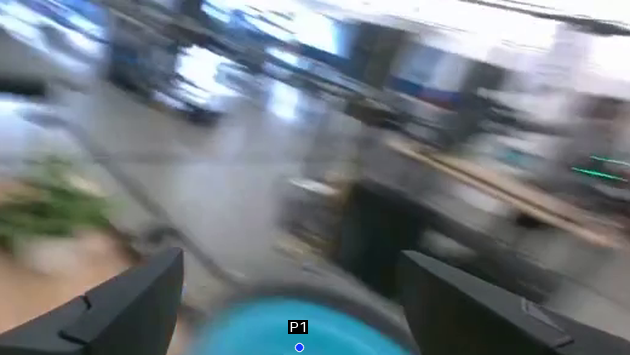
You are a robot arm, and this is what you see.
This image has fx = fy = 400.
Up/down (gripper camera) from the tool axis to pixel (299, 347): Down
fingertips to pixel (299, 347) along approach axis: 15 centimeters
